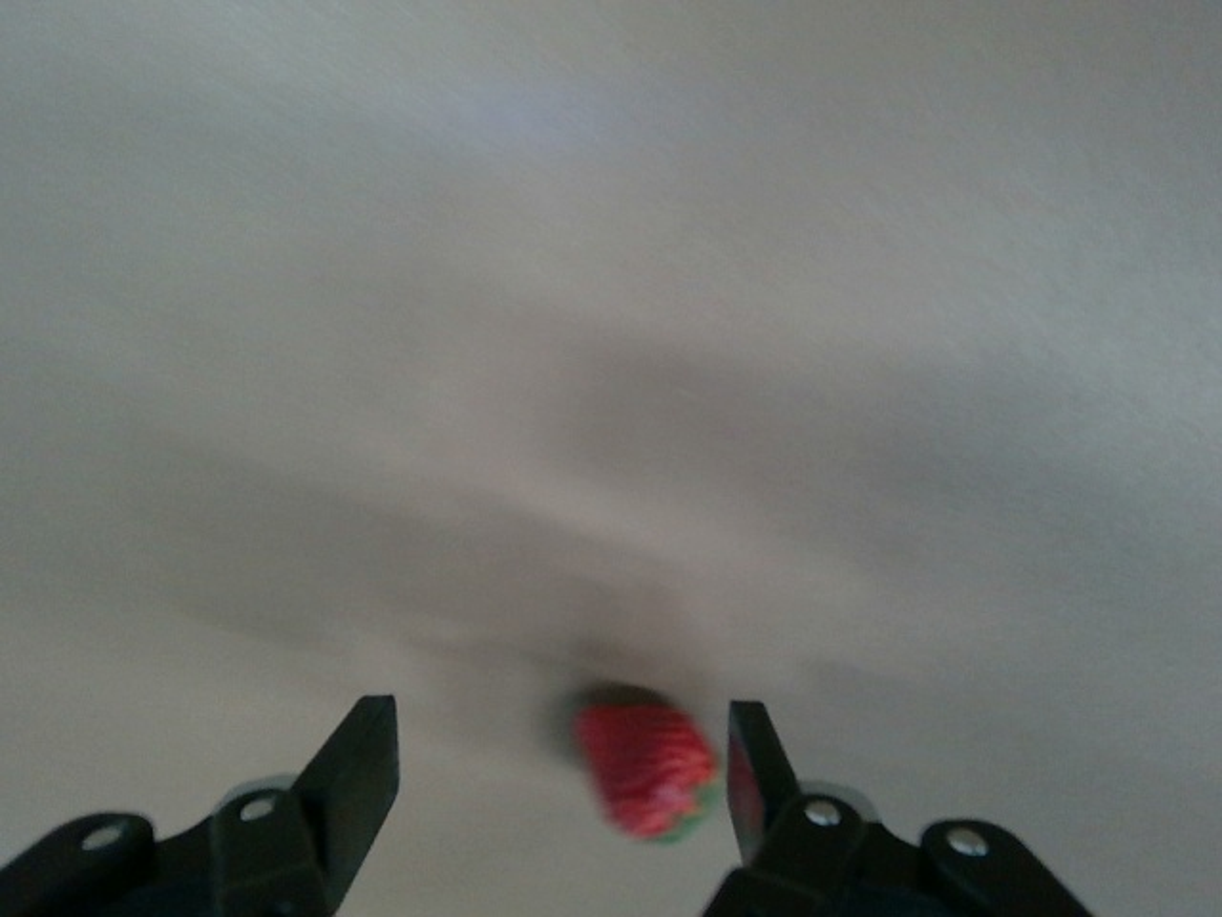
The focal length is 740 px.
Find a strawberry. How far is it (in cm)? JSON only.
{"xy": [652, 763], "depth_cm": 17.7}
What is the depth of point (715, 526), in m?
0.179
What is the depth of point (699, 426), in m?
0.172
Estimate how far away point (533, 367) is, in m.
0.169
